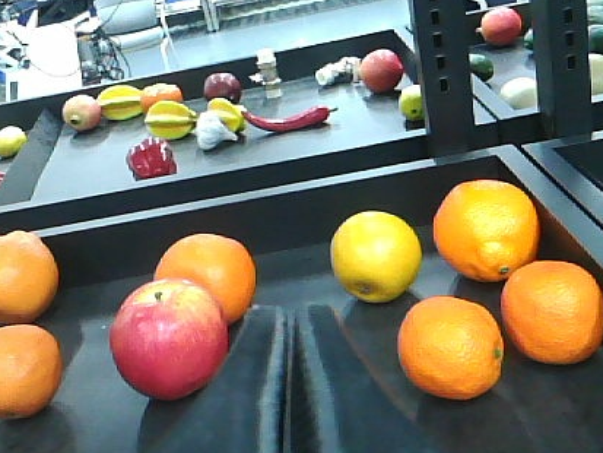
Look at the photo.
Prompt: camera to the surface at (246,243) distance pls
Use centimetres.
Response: approx. 82.4 centimetres

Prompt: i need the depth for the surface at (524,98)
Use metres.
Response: approx. 0.957 metres

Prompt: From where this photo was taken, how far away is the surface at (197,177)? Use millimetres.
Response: approx. 903 millimetres

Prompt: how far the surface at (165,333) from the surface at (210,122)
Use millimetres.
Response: approx. 690 millimetres

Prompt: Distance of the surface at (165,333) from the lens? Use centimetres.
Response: approx. 56.6 centimetres

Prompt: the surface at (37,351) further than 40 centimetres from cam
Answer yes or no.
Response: yes

